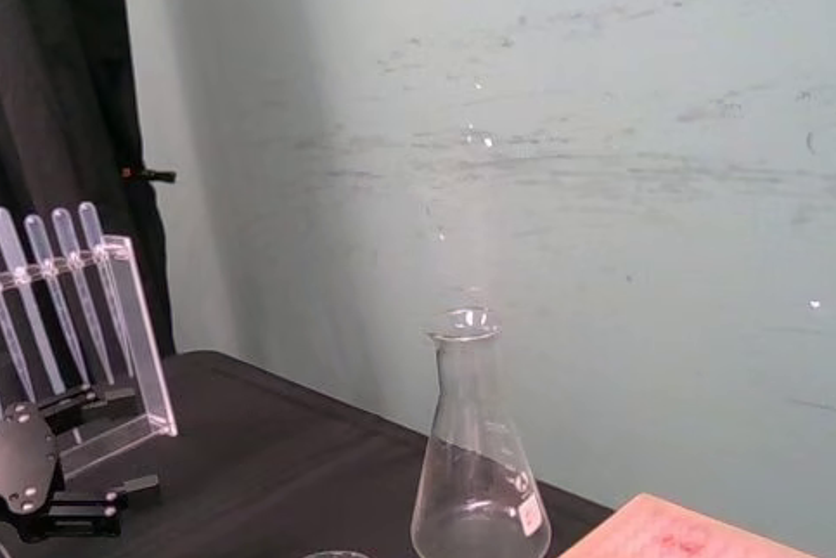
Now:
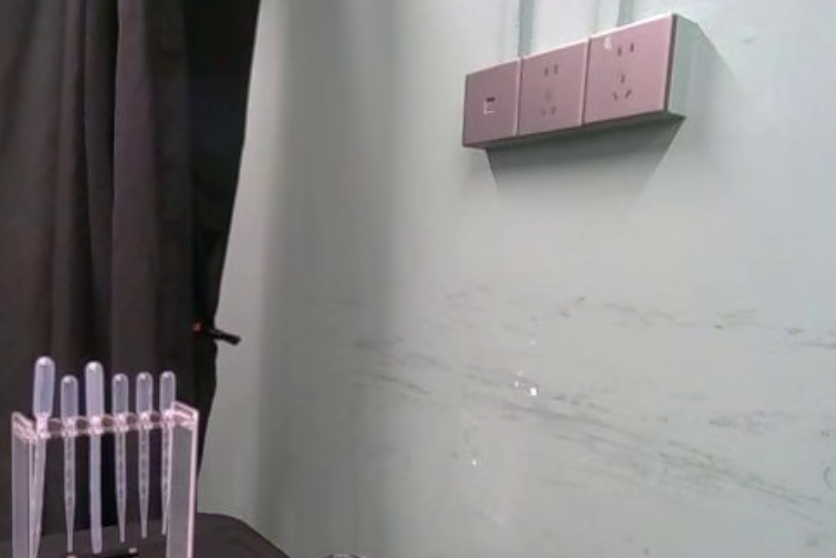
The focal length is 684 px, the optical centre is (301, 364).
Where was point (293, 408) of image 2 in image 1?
[248, 233]
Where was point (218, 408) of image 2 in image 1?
[173, 252]
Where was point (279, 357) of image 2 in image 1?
[222, 185]
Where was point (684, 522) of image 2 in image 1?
[664, 236]
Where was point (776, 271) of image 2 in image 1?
out of view
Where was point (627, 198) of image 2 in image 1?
out of view
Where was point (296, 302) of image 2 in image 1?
[224, 118]
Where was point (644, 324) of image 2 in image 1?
[595, 28]
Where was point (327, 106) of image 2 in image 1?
out of view
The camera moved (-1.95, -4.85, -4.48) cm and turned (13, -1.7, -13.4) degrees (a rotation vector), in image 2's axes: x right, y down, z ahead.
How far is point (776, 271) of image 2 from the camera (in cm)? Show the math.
Same point in image 1: out of view, so can't triangulate
Depth by eye ≈ 59.1 cm
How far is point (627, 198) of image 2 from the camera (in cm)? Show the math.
Same point in image 1: out of view, so can't triangulate
Depth by eye ≈ 70.9 cm
